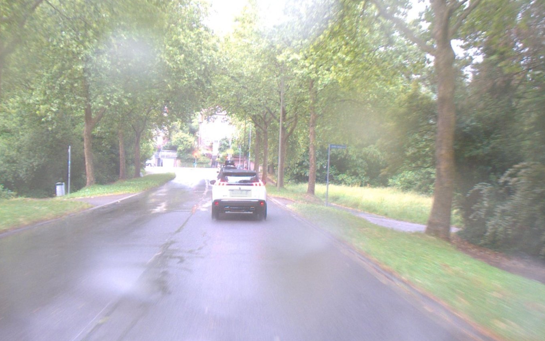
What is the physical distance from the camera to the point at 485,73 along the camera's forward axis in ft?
81.2

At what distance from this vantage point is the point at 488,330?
6.42 meters

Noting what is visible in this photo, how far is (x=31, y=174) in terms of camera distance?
46.3m

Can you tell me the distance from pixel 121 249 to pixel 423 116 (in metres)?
18.1

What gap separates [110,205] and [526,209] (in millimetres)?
15646

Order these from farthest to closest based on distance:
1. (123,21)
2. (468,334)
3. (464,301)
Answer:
(123,21) → (464,301) → (468,334)

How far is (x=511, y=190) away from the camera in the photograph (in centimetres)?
2594

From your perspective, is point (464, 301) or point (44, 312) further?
point (464, 301)

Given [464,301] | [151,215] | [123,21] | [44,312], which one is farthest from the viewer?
[123,21]

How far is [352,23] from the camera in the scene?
23.4 meters

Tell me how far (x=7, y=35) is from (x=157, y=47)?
13.4 m

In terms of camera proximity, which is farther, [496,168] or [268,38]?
[268,38]

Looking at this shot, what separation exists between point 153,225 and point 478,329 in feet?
39.9

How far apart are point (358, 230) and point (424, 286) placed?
7.48m

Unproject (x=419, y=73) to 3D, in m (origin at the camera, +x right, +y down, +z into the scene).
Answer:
(6.02, -3.78, 26.64)

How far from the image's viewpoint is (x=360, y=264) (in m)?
10.8

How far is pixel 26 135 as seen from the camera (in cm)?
4521

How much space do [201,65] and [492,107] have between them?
19795mm

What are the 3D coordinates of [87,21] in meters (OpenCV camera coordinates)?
(-7.94, -6.09, 27.60)

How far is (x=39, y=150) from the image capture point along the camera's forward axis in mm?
46090

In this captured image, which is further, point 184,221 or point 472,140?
point 472,140

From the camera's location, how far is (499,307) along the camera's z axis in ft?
22.3

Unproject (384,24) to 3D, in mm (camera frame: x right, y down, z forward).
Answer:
(3839, -4760, 22293)
